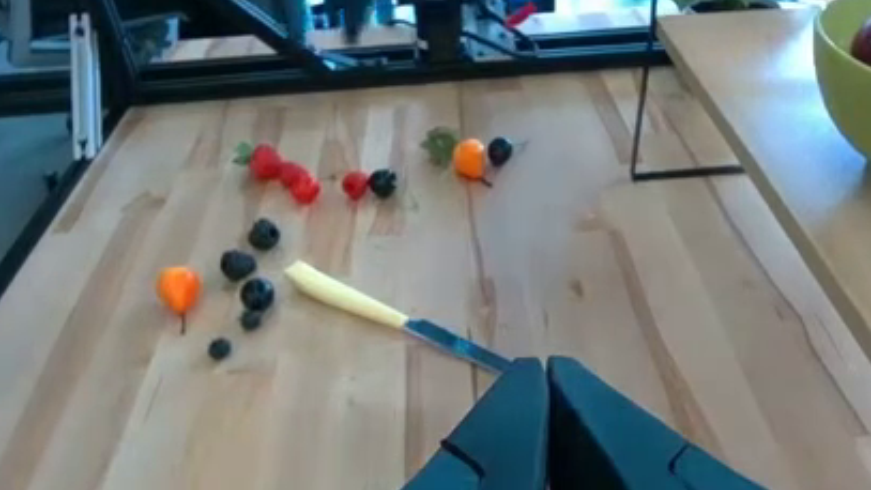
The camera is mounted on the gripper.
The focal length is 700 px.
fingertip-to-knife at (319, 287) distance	42.6 centimeters.
